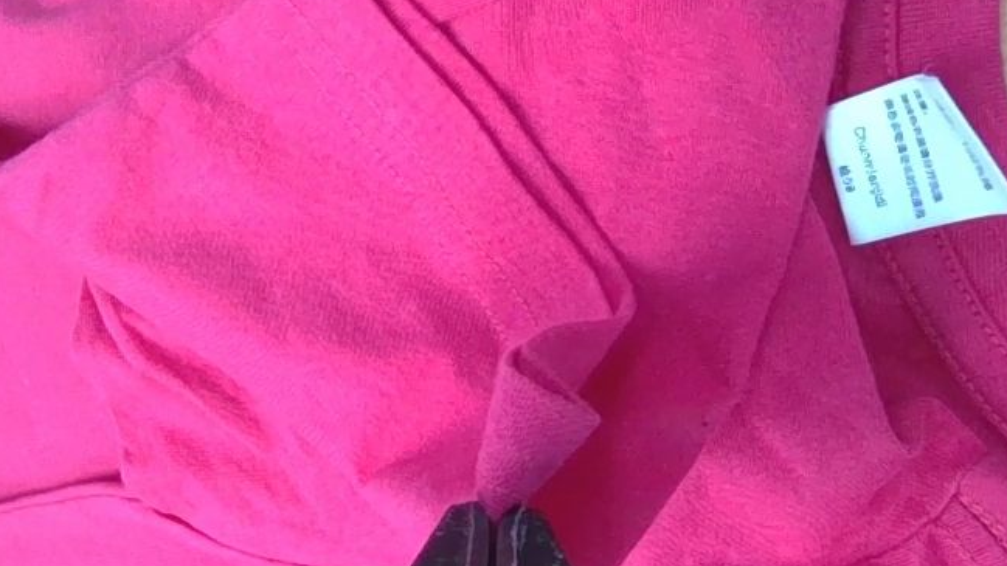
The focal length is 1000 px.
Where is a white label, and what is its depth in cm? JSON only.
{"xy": [920, 157], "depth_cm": 16.9}
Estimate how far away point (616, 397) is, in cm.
19.0
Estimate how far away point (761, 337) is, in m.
0.188
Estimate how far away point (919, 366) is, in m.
0.183
